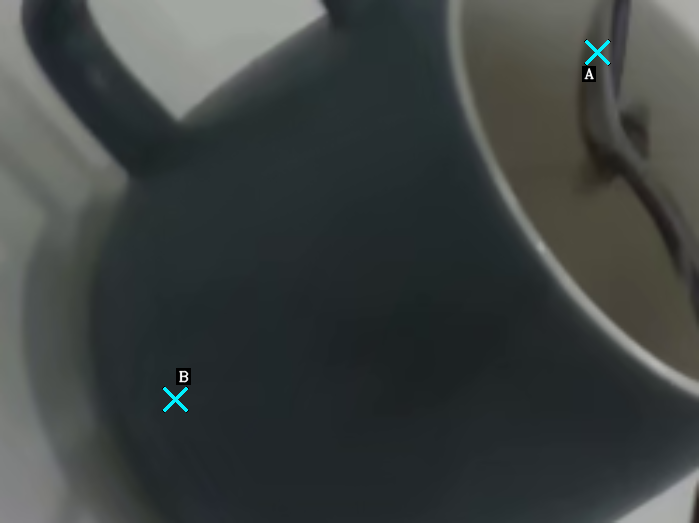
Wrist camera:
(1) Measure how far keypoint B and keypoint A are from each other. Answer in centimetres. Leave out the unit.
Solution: 8.3
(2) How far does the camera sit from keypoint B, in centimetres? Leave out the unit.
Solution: 22.7
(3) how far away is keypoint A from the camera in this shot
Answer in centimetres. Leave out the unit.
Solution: 23.0
